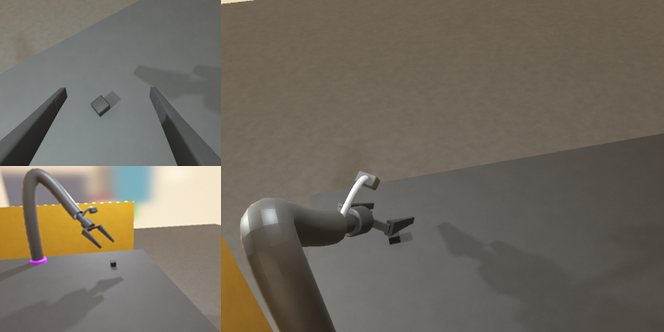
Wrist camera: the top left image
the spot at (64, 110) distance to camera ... 28.8 cm
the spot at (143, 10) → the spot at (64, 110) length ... 41.0 cm
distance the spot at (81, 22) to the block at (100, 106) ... 162.5 cm
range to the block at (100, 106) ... 26.1 cm
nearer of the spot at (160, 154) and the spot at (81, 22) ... The spot at (160, 154)
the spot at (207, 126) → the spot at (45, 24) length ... 187.4 cm
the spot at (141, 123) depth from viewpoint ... 27.1 cm
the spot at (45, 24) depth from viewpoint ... 162.0 cm
